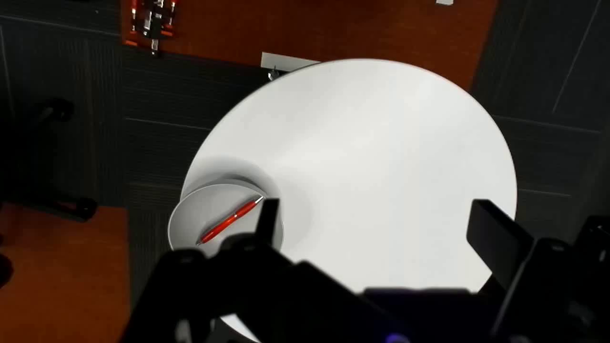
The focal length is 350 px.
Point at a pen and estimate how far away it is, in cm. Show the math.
Location: (230, 221)
Endpoints: (196, 244), (262, 196)
Apparent size = sqrt((262 - 196)^2 + (244 - 196)^2) = 82 px
Physical size ≈ 13.6 cm
Distance from the camera = focal length * physical size / apparent size = 350 * 13.6 / 82 = 58.0 cm
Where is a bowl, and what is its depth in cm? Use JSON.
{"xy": [188, 217], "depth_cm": 54.5}
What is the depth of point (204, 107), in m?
1.253
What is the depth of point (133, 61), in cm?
117.5
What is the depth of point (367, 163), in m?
0.579
